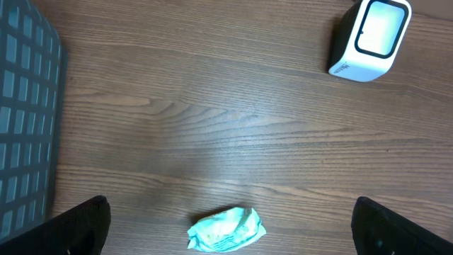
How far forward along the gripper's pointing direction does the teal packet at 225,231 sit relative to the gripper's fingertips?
about 6.8 in
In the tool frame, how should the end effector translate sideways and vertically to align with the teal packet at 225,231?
left 0.1 in / down 8.7 in
